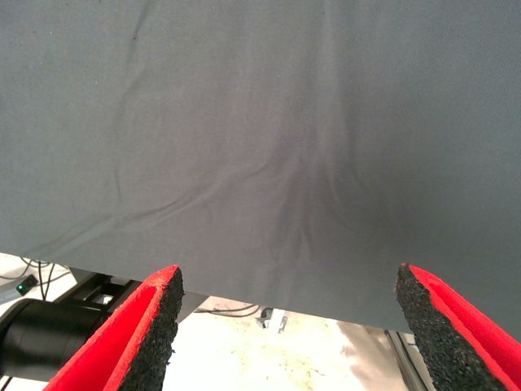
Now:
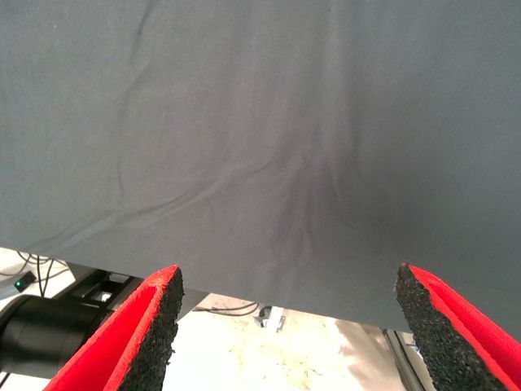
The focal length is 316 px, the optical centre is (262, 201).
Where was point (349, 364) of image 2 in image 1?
[351, 364]
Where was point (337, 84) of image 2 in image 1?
[332, 86]
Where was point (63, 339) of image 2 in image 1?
[64, 342]
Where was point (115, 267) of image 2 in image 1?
[114, 271]
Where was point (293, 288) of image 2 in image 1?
[292, 290]
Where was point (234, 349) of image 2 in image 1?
[236, 350]
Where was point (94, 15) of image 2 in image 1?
[89, 22]
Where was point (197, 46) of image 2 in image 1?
[192, 51]
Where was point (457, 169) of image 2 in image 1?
[454, 169]
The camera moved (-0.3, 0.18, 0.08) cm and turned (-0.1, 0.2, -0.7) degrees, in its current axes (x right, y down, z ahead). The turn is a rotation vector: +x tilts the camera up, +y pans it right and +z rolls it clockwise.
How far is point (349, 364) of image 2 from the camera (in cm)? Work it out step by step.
Same point in image 1: (351, 364)
Lens distortion: small
Without the rotation = (351, 364) rotated by (0.1, -0.2, 0.7) degrees = (348, 364)
Disparity in x = 348 - 349 = -1 px, too small to triangulate
Depth: about 98.0 cm
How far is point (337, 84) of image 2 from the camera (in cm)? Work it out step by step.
Same point in image 1: (332, 86)
Lens distortion: small
Without the rotation = (332, 86) rotated by (0.1, -0.2, 0.7) degrees = (332, 86)
Disparity in x = 332 - 337 = -5 px, too small to triangulate
Depth: about 22.8 cm
